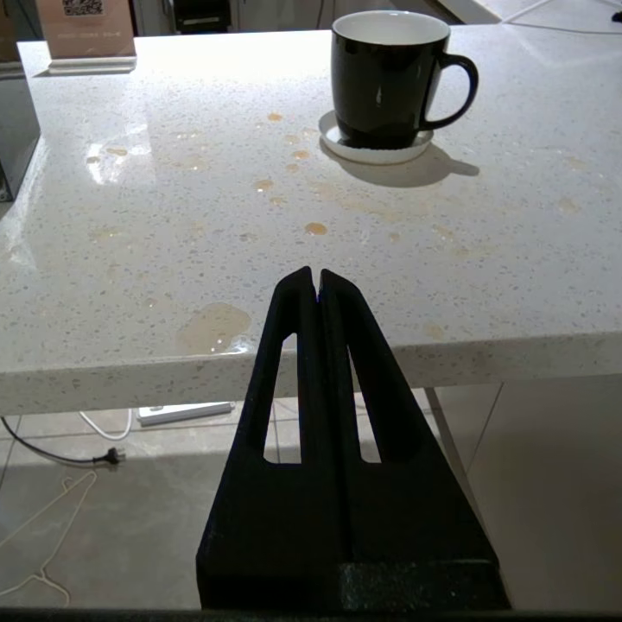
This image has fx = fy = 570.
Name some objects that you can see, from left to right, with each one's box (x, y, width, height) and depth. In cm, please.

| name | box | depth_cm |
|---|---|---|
| white coaster | [48, 55, 88, 20] | 66.5 |
| white power strip | [136, 402, 99, 26] | 131.3 |
| white coaster | [319, 111, 114, 54] | 50.9 |
| black mug | [332, 10, 147, 139] | 42.6 |

